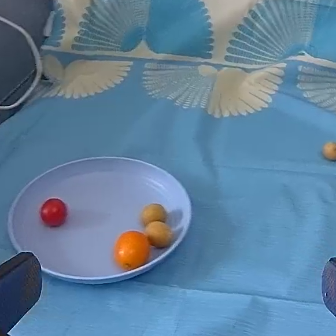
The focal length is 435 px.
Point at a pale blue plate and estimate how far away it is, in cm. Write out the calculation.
Pixel: (77, 186)
Endpoints: (7, 220), (191, 220)
Size in pixels = 191 − 7 = 184 px
Real size ≈ 19.1 cm
Distance = focal length × real size ÷ size in pixels = 435 × 19.1 ÷ 184 = 45.2 cm
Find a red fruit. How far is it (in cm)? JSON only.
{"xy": [52, 212], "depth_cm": 43.7}
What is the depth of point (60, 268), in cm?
39.6
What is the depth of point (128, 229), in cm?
44.5
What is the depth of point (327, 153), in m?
0.536
